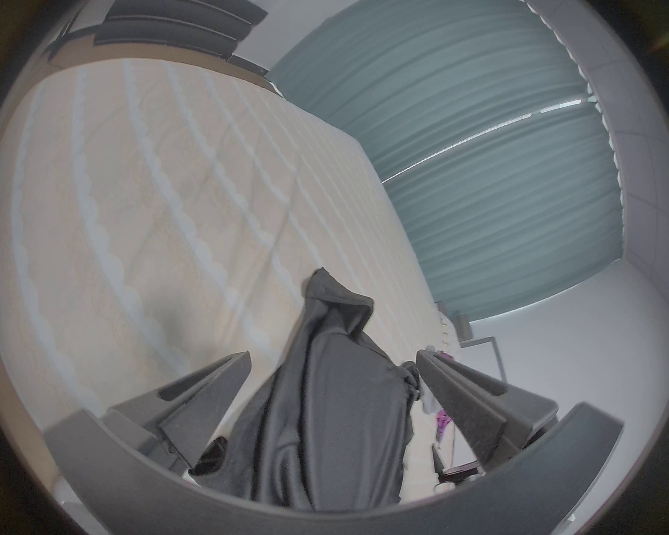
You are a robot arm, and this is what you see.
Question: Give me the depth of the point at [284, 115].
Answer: 365 millimetres

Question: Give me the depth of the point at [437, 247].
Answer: 1445 millimetres

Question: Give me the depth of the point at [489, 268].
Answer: 1321 millimetres

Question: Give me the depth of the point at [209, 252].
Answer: 153 millimetres

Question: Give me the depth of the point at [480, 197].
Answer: 1120 millimetres

